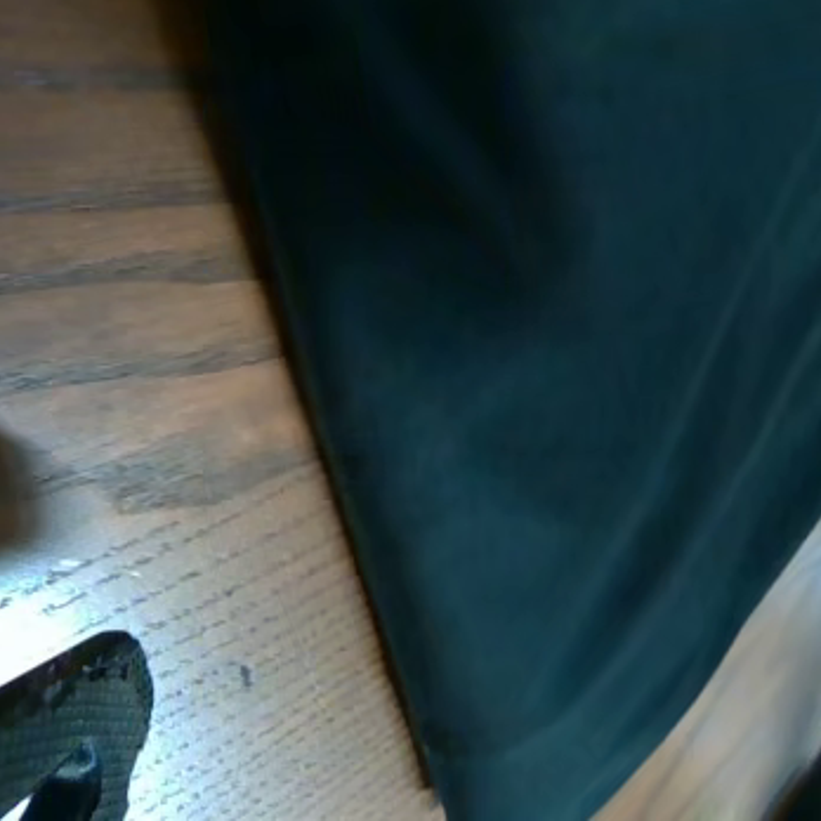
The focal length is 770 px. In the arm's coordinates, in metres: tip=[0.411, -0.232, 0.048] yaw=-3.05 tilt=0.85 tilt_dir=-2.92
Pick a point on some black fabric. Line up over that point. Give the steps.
Black fabric: at (565, 156)
Going straight down, the gripper lands at: (255, 515)
Gap right in the picture ≈ 0.043 m
Gap up in the picture ≈ 0.058 m
Picture right, in the arm's axes = (cos(yaw), sin(yaw)) = (cos(-3.05), sin(-3.05)) = (-0.996, -0.091)
Picture up, in the arm's axes = (-sin(yaw), cos(yaw)) = (0.091, -0.996)
Move = gap right * picture right + gap up * picture up = 0.043 * (-0.996, -0.091) + 0.058 * (0.091, -0.996) = (-0.038, -0.062) m
Target = tip + move = (0.411, -0.232) + (-0.038, -0.062) = (0.373, -0.294) m
Distance to move = sqrt((-0.038)^2 + (-0.062)^2) = 0.073 m
Lined up before moving (within 0.02 m)? 0.073 >= 0.02, so no
